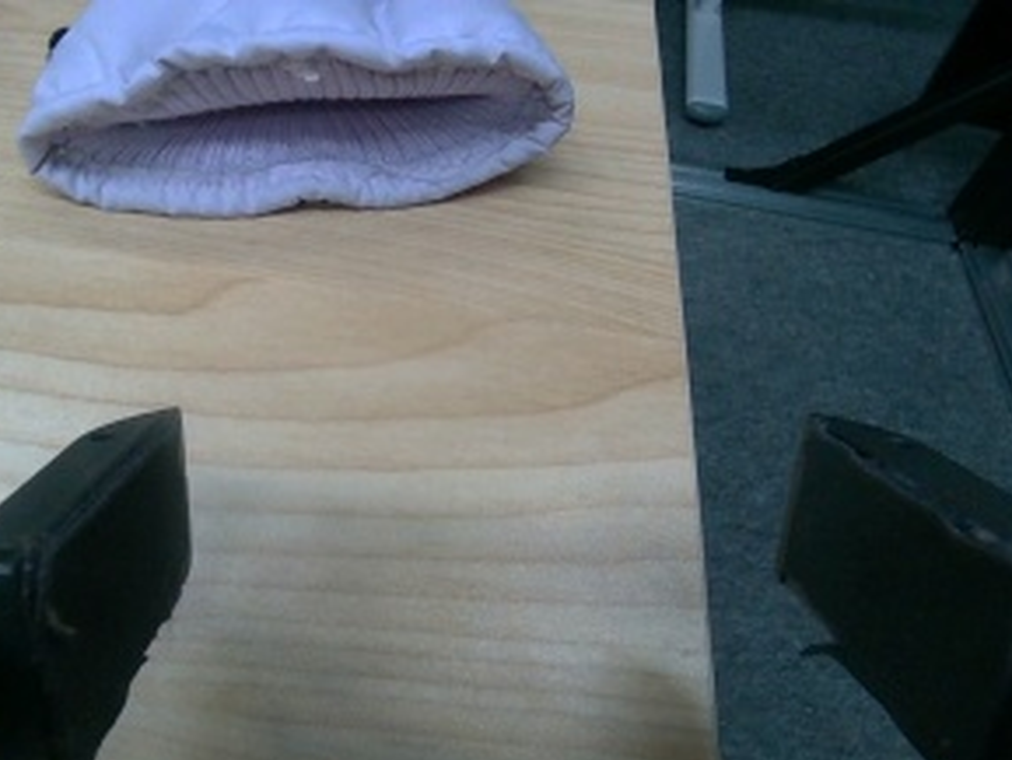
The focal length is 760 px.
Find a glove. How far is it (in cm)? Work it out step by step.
Position in the image: (225, 106)
Opposite edges: (33, 108), (572, 108)
Span in pixels = 572 - 33 = 539 px
Physical span ≈ 11.2 cm
Distance = focal length × physical span / span in pixels = 760 × 11.2 / 539 = 15.8 cm
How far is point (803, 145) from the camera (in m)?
1.301
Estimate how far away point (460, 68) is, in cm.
15.5
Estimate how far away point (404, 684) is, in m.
0.110
